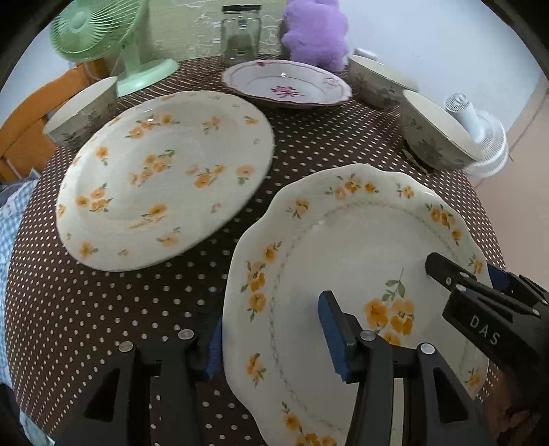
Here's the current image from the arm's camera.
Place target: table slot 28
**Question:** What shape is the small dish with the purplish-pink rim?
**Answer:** It is round.

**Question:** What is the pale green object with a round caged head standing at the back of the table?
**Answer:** It is a fan.

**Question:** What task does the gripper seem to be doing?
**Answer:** It seems to be handling a large flowered plate on the table, perhaps picking it up or setting it down.

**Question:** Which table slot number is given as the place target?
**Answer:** Slot 28

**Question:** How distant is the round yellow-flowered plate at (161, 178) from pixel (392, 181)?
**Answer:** About 19.1 cm

